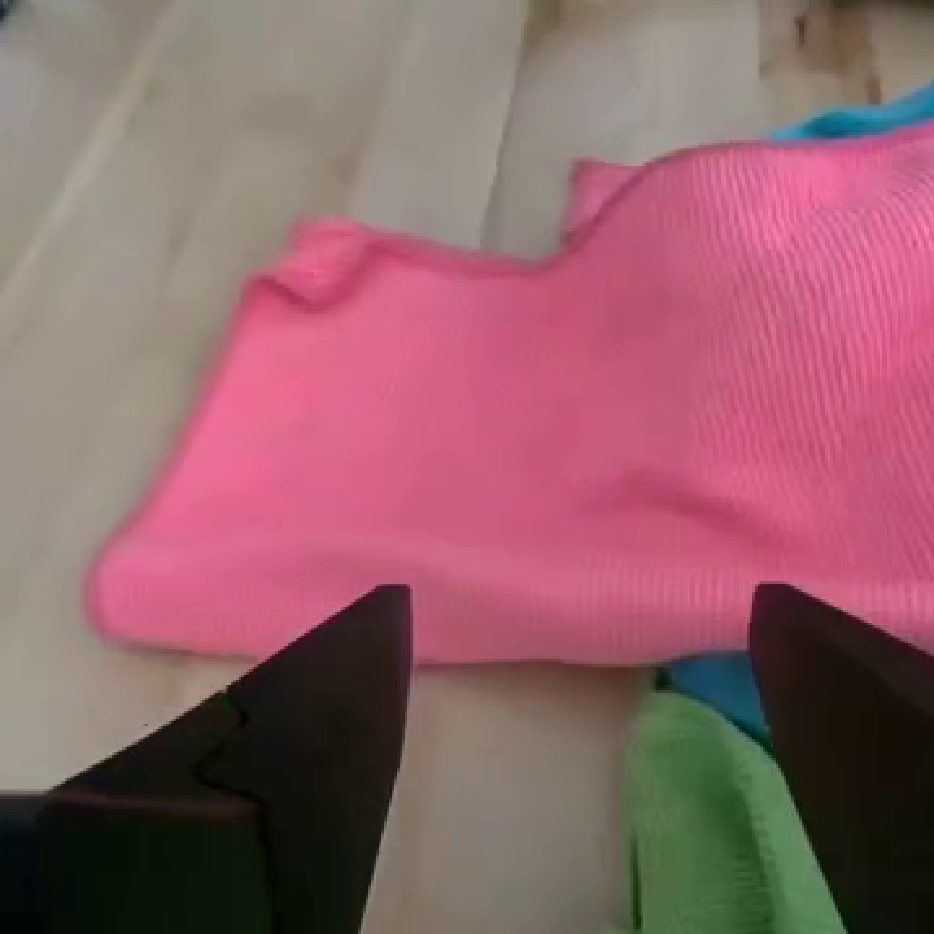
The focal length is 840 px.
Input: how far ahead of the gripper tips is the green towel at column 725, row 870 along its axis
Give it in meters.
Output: About 0.022 meters.
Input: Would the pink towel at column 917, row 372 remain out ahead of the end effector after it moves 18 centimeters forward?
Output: No
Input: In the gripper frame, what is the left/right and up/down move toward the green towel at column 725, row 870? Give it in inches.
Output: Shift 1.1 inches right and 2.6 inches down.
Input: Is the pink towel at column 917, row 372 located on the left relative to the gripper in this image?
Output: No
